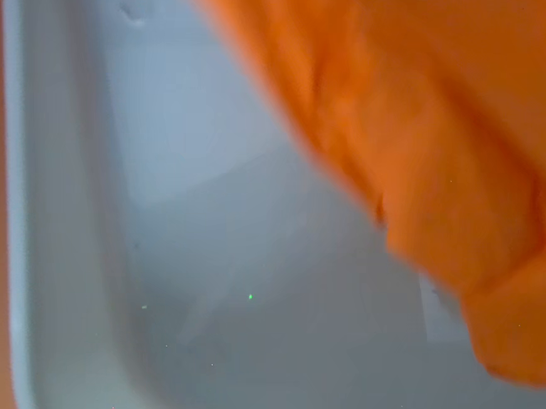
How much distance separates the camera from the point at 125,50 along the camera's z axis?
10.2cm

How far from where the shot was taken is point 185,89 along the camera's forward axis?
10.0cm

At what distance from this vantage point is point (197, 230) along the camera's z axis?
0.337ft

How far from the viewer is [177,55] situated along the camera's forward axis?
99 millimetres

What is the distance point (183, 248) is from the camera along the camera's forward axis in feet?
0.340
